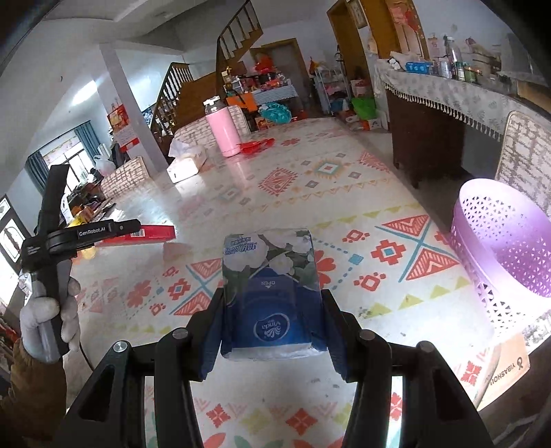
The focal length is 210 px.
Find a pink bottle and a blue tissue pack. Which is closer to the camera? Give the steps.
Pink bottle: pixel (217, 112), depth ≈ 48.9 cm
Blue tissue pack: pixel (274, 308), depth ≈ 9.9 cm
Compare the depths: 9.9 < 48.9
Closer: blue tissue pack
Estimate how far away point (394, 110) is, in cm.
119.3
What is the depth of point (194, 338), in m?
0.073
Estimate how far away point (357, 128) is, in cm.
255.0
